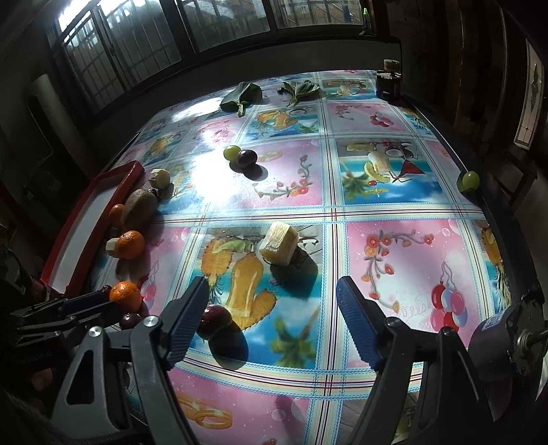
**Question:** Kindly provide the distance between the spot at (170, 280) and the counter at pixel (394, 246). A rough figure will do.
**Answer:** Straight line: 21 centimeters.

**Question:** Work out whether the counter at pixel (394, 246) or the spot at (223, 127) is the more distant one.
**Answer:** The spot at (223, 127), by depth.

**Question:** Find the depth of the spot at (431, 337). A rough figure will do.
**Answer:** 6 centimeters, roughly.

**Question:** Is the spot at (170, 280) in front of the spot at (126, 212), as seen from the camera?
**Answer:** yes

**Question:** camera to the spot at (326, 217) longer than camera to the spot at (127, 90)?
**Answer:** no

**Question:** How far back from the lens is the spot at (386, 320)? A rough figure will do.
**Answer:** About 7 centimeters.

